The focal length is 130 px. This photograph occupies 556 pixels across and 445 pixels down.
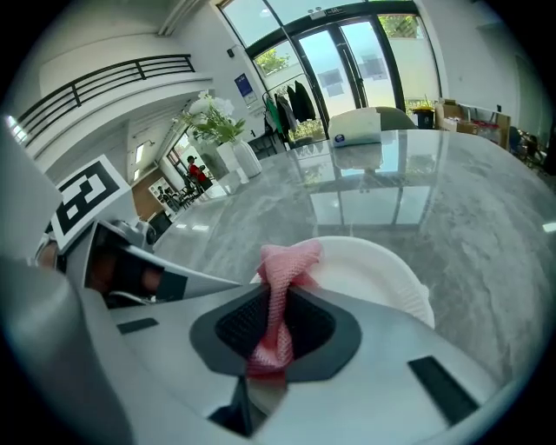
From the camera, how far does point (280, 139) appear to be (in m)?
2.61

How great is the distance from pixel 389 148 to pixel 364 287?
0.31 m

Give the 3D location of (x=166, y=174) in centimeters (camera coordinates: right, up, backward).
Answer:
(-459.4, 178.7, -424.6)

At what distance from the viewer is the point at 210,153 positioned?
3.01 meters

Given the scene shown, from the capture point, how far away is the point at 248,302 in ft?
0.24

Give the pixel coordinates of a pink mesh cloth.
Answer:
(280, 291)

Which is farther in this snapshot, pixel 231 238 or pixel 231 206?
pixel 231 206

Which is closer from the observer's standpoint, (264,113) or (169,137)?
(264,113)

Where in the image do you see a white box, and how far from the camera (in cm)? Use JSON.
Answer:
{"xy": [354, 128], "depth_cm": 25.7}

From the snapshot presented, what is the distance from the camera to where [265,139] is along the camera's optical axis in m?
2.66

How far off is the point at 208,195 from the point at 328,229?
20.43 inches

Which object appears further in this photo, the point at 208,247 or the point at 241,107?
the point at 241,107

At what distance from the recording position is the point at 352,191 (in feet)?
0.56

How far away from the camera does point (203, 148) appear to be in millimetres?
2953

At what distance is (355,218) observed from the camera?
0.14m

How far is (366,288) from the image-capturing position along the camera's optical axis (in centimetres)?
8.3

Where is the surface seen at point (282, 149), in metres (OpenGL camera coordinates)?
(0.116, 1.549, -2.777)

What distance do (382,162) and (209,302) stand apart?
30.9 cm

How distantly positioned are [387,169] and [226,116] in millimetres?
457
